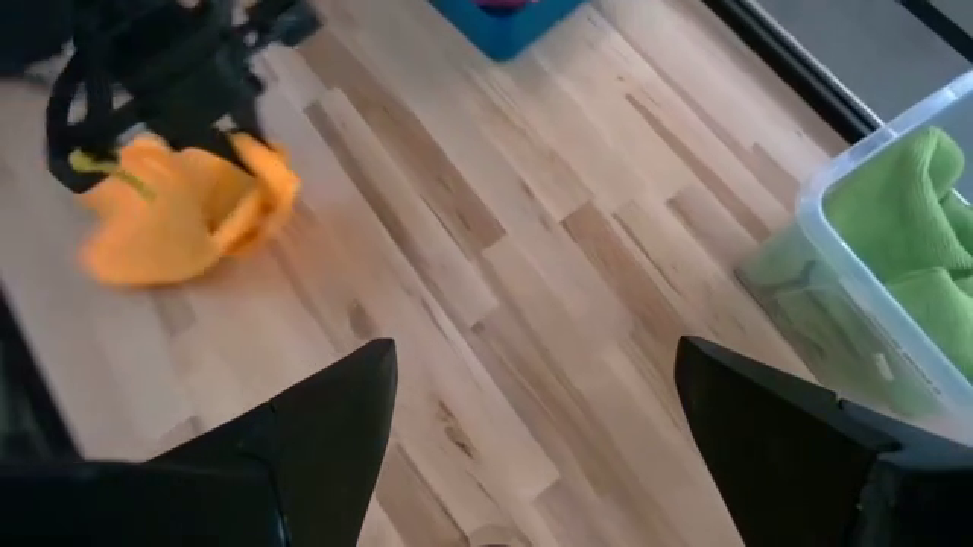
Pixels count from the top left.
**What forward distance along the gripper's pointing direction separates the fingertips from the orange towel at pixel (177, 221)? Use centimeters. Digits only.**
31.7

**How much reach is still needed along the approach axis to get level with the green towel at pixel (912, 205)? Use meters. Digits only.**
0.228

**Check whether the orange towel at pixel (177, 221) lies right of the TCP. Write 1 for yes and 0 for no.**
0

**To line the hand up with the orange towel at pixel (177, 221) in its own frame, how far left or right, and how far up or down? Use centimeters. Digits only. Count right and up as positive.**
(-28.7, -4.9)

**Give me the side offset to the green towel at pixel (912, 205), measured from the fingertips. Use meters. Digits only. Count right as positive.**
0.268

